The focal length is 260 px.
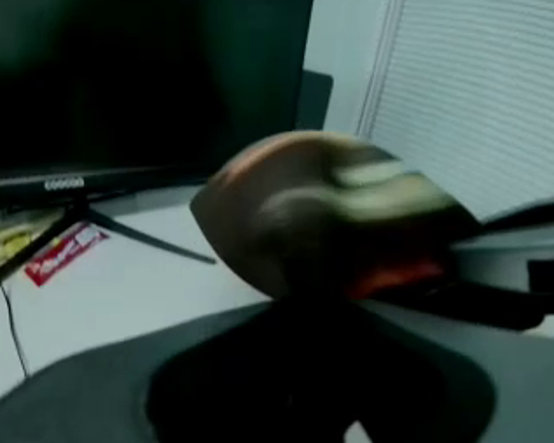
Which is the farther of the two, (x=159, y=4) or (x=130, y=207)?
(x=130, y=207)

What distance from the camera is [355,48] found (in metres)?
0.579

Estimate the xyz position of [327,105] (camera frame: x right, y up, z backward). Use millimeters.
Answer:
(121, 276, -583)

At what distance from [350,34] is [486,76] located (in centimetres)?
35.8

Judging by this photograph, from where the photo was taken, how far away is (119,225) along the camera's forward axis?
13.83 inches

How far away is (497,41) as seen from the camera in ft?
1.311

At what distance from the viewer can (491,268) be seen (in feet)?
0.389

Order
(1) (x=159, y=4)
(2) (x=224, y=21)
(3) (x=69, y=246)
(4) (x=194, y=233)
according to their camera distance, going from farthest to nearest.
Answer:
1. (4) (x=194, y=233)
2. (3) (x=69, y=246)
3. (2) (x=224, y=21)
4. (1) (x=159, y=4)

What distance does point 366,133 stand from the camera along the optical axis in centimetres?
76.5

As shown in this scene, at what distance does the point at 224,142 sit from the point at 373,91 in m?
0.579

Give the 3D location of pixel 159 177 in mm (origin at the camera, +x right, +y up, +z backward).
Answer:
(-143, 50, -307)

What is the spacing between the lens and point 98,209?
1.297 ft

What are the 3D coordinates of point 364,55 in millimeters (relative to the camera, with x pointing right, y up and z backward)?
(240, 455, -610)

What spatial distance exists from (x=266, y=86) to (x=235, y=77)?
0.048 metres

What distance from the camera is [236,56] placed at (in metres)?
0.277

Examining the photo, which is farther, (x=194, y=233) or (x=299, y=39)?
(x=194, y=233)

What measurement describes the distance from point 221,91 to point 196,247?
21.5cm

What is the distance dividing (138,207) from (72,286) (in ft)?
0.588

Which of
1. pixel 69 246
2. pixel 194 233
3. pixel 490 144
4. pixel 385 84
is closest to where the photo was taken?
pixel 69 246

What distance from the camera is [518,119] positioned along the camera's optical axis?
1.413 ft

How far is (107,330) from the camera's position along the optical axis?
24.8cm

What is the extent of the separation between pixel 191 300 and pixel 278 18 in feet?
1.189

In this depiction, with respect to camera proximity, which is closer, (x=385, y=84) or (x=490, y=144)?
(x=490, y=144)
